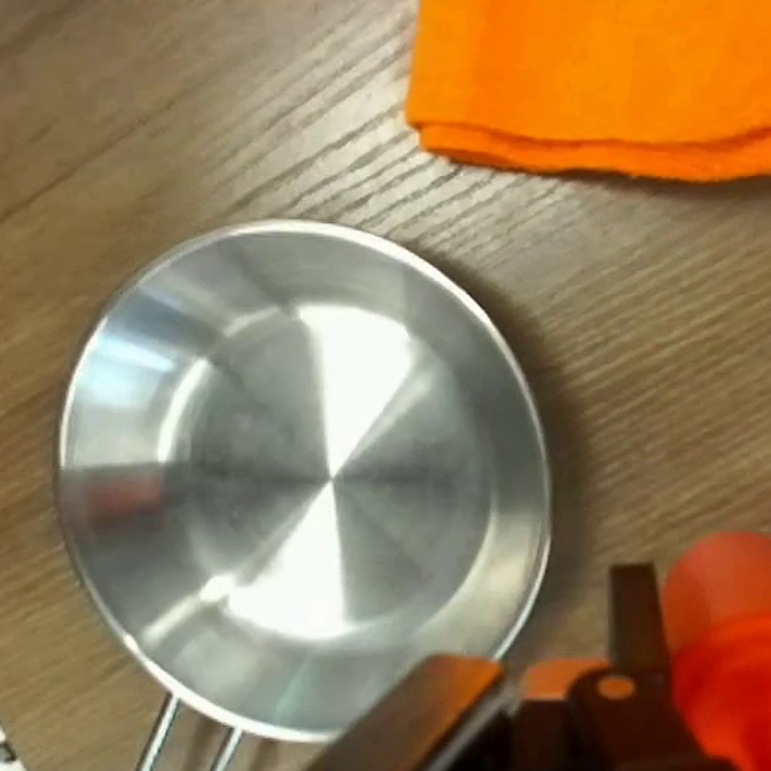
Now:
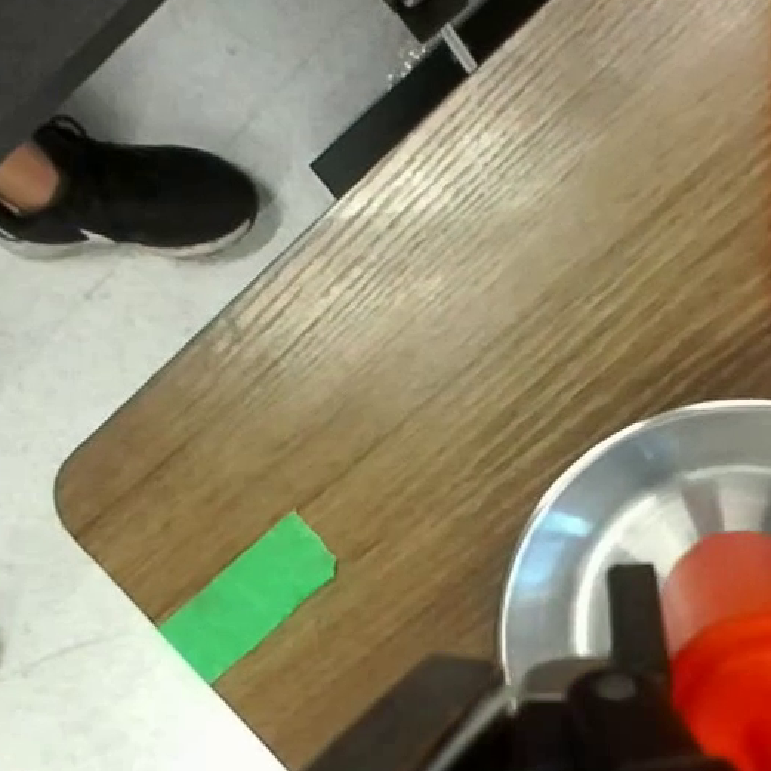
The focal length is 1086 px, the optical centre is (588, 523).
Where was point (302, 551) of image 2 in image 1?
out of view
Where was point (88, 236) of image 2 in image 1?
hidden
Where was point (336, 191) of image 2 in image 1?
hidden
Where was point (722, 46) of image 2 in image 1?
out of view
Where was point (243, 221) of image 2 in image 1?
hidden
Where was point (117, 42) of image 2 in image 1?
out of view
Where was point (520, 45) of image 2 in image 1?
out of view
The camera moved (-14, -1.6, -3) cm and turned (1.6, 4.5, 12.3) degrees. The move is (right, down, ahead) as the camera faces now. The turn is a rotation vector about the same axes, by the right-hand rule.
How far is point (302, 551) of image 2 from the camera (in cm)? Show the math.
In image 1: out of view, so can't triangulate
Depth by eye ~ 33.6 cm
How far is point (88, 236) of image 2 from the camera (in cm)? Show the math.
In image 1: hidden, so can't triangulate
Depth by eye ~ 93.8 cm
